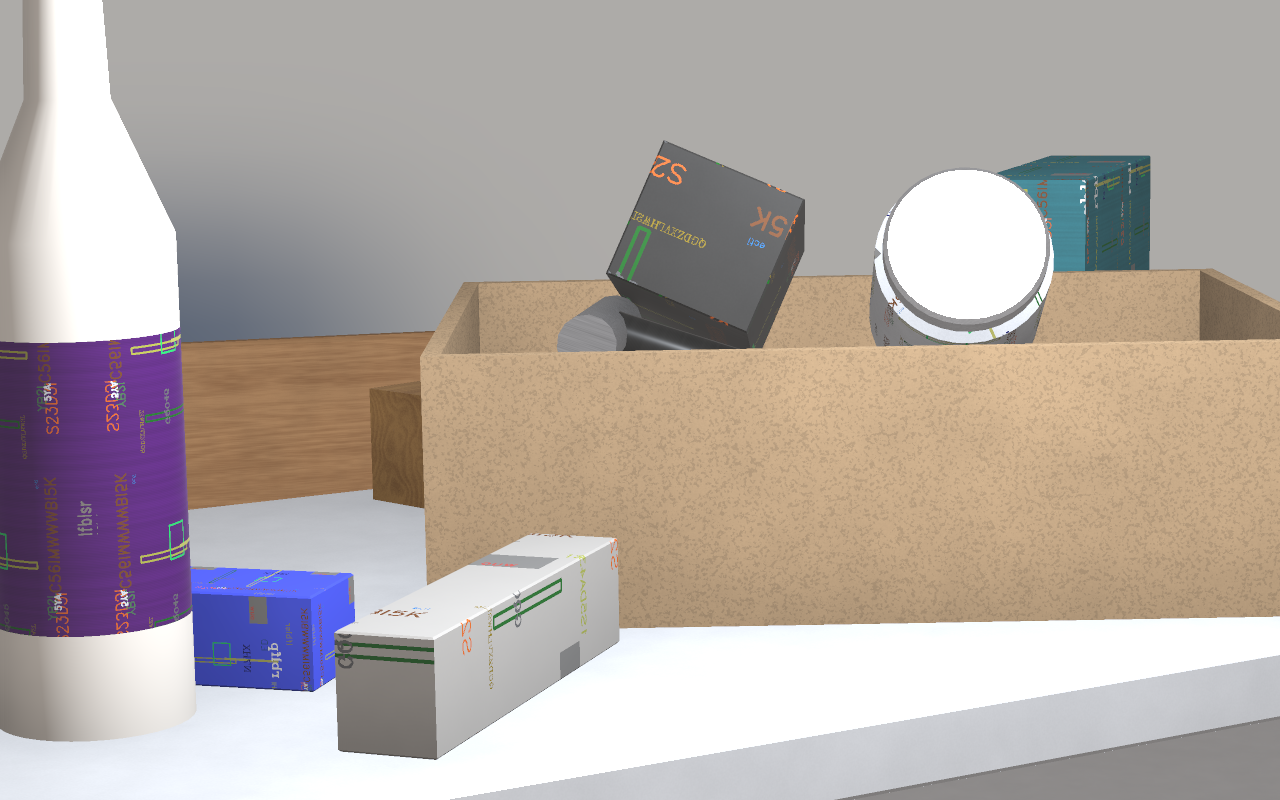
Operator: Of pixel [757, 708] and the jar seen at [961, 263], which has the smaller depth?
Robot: Pixel [757, 708]
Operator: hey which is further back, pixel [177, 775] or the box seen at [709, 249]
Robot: The box seen at [709, 249]
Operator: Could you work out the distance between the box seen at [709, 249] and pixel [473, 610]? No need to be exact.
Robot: 26 cm
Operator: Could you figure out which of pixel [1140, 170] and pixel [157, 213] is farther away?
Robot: Pixel [1140, 170]
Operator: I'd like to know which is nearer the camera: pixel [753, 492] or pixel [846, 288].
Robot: Pixel [753, 492]
